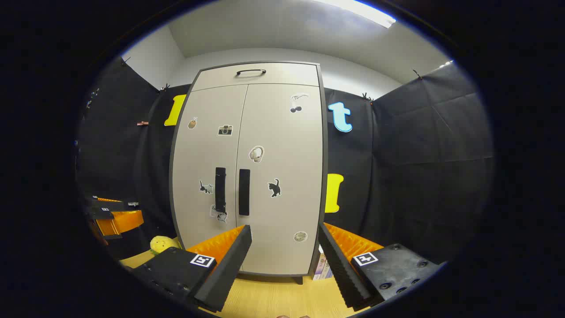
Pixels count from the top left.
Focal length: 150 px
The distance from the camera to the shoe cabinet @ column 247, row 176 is 36.4 cm.
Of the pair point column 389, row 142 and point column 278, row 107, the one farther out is point column 389, row 142.
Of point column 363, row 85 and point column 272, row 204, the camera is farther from point column 363, row 85.
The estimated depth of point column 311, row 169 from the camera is 40.1 cm.
